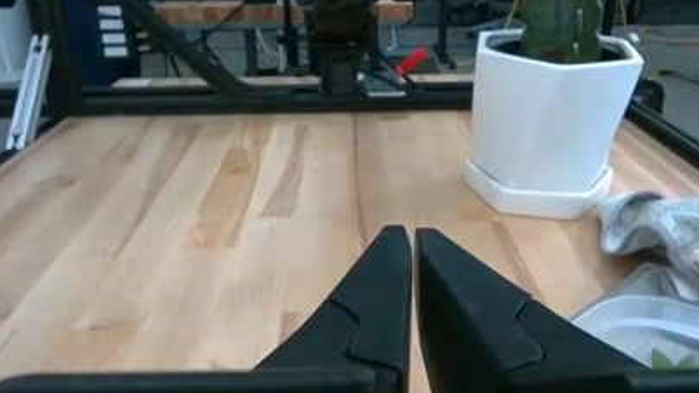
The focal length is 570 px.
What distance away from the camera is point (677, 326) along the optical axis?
0.320m

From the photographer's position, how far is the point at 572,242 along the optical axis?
1.450 ft

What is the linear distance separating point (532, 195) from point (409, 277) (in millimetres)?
401

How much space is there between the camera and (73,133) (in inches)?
26.80

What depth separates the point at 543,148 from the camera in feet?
1.437

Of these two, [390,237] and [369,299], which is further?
[390,237]

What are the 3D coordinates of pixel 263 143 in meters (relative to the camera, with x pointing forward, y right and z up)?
(0.645, -0.097, 0.061)

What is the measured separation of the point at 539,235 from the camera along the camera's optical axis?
0.451 m

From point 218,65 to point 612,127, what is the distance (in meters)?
0.489

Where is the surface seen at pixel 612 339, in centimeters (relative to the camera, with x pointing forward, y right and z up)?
(32.7, 15.3, -8.3)

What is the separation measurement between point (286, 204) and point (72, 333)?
8.06 inches

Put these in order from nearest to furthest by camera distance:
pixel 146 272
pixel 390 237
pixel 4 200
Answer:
pixel 390 237 < pixel 146 272 < pixel 4 200

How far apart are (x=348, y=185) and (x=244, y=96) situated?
0.269m

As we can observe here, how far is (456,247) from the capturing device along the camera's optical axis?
0.094m

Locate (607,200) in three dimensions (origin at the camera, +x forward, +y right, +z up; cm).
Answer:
(45.8, 21.3, -0.3)

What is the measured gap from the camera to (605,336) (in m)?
0.332

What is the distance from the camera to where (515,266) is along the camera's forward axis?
0.415 metres

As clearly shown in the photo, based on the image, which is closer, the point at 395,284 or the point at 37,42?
the point at 395,284

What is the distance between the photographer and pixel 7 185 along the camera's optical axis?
21.78 inches

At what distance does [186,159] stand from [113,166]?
7.3 cm

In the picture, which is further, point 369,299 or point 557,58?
point 557,58

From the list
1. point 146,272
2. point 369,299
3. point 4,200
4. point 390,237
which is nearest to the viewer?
point 369,299

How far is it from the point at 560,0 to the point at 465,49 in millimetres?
4271
